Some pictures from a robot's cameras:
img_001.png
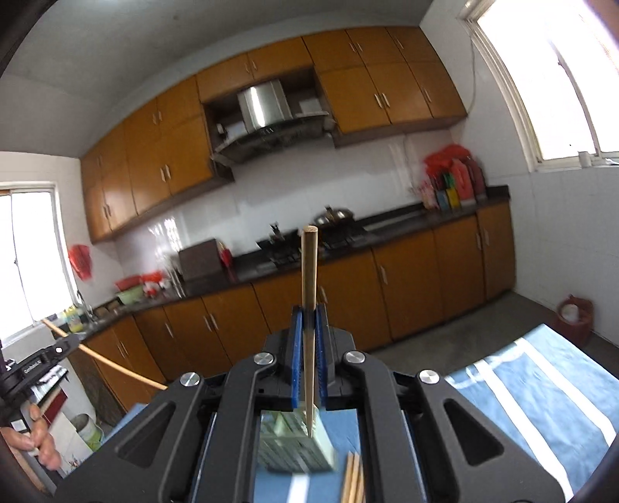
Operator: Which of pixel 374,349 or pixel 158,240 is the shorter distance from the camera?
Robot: pixel 374,349
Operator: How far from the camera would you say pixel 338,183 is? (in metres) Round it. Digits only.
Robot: 1.9
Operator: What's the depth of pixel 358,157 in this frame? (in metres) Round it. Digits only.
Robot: 1.9
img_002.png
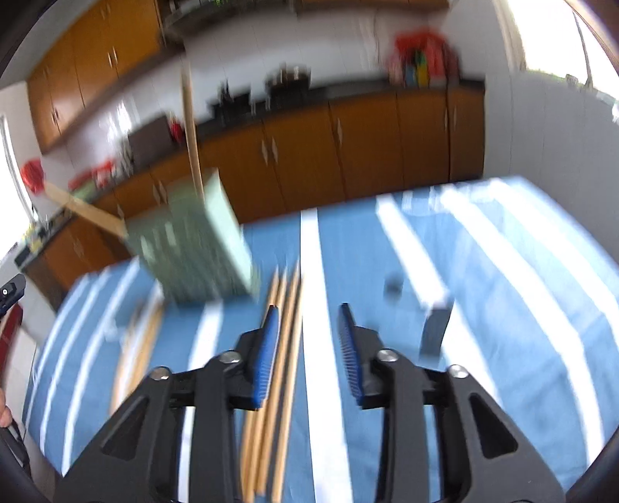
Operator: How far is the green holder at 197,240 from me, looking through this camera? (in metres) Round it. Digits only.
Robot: 0.2
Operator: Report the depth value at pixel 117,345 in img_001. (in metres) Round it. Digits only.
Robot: 1.3
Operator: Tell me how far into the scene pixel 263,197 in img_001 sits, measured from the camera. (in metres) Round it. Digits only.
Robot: 1.9
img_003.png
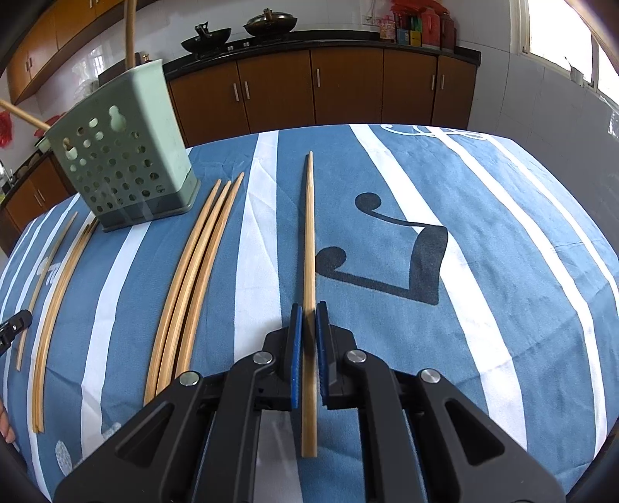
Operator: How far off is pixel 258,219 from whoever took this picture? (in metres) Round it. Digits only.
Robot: 0.2
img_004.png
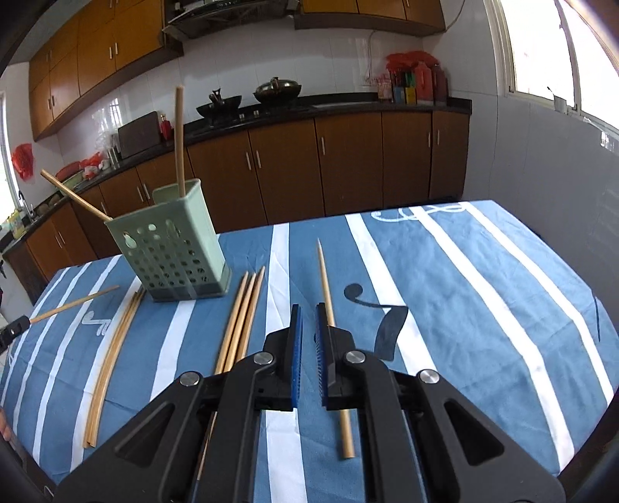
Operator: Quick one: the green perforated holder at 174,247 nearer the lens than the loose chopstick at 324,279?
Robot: Yes
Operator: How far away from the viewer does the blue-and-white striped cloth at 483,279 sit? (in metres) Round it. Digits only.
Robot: 0.3
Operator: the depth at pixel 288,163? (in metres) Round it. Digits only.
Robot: 1.4
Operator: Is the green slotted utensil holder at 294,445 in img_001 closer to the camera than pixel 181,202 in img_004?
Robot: No
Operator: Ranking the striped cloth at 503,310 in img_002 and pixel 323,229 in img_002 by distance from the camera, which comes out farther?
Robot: pixel 323,229 in img_002
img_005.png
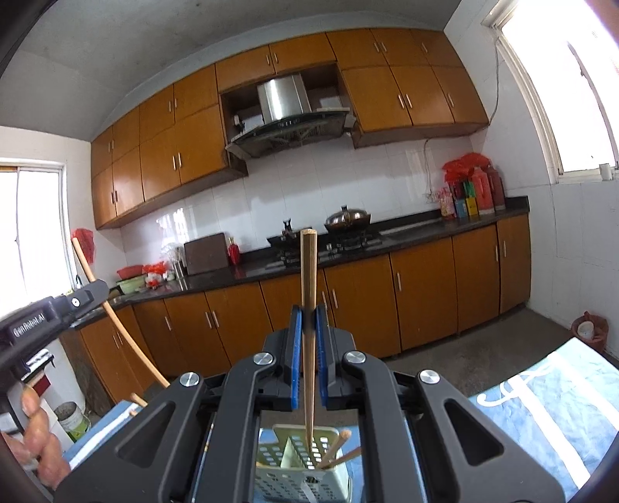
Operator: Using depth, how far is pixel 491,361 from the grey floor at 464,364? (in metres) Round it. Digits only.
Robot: 0.2
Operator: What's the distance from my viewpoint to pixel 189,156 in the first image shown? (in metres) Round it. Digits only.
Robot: 1.5
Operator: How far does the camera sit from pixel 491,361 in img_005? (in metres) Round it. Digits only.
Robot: 1.0
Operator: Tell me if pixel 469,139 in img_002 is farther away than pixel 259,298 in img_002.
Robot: Yes
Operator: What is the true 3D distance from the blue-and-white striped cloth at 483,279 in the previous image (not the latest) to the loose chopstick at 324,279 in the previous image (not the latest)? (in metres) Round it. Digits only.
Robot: 0.2
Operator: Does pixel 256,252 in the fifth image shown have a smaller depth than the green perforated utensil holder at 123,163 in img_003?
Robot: No
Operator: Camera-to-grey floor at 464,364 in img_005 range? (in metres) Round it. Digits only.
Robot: 1.1
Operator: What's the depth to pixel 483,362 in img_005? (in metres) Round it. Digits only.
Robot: 1.0
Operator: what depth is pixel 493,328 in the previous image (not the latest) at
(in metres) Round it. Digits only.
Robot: 0.2
